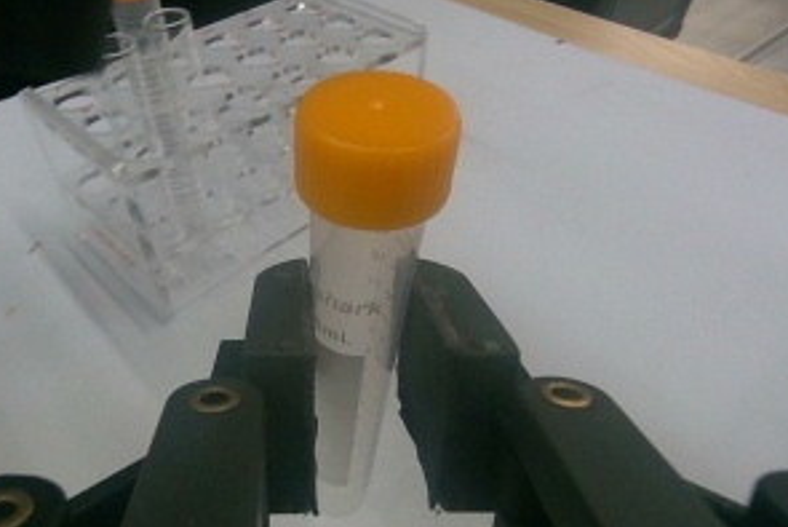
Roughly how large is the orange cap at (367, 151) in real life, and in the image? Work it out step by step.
Actual size ≈ 1.8 cm
Edge pixels: (295, 151), (455, 151)
Apparent size = 455 - 295 = 160 px
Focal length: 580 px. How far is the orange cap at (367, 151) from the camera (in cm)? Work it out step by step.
Distance = focal length × actual size / apparent size = 580 × 1.8 / 160 = 6.5 cm
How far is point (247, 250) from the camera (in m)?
0.263
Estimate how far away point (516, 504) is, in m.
0.075
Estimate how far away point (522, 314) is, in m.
0.236
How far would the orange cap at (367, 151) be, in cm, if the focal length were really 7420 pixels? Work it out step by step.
Distance = focal length × actual size / apparent size = 7420 × 1.8 / 160 = 83.5 cm
